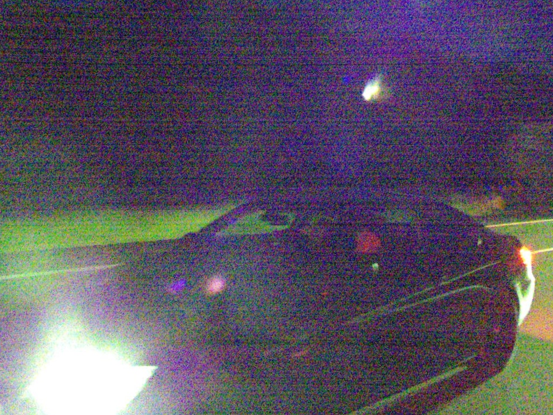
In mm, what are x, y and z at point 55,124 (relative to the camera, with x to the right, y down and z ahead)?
(-9123, -3292, 22530)

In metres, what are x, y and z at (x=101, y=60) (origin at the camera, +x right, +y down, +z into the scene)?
(-7.95, -6.44, 24.71)

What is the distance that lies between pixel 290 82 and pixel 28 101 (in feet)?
42.8

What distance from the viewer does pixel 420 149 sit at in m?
36.4

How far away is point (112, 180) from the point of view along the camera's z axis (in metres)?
24.4

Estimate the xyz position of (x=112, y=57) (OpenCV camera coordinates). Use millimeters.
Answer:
(-7530, -6610, 24878)

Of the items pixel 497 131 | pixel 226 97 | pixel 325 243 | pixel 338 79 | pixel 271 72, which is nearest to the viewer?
pixel 325 243

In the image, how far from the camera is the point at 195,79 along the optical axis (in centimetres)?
2420

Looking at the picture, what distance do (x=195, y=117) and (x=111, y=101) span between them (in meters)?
3.63

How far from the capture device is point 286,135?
28.2 metres

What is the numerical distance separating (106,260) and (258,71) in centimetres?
1968

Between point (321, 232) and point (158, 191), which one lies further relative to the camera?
point (158, 191)

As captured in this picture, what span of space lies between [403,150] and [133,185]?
1783 centimetres

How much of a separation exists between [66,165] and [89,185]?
1657mm

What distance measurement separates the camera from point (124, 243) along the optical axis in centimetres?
1301

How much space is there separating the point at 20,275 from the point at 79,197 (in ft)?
46.0

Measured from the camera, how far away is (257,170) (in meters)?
27.7

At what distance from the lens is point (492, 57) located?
148 feet

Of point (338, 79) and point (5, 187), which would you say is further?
point (338, 79)

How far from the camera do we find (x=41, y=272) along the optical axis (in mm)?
8904

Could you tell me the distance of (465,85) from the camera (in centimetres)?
4706

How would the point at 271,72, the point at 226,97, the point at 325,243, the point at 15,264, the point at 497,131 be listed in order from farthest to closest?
1. the point at 497,131
2. the point at 271,72
3. the point at 226,97
4. the point at 15,264
5. the point at 325,243

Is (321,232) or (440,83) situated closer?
(321,232)
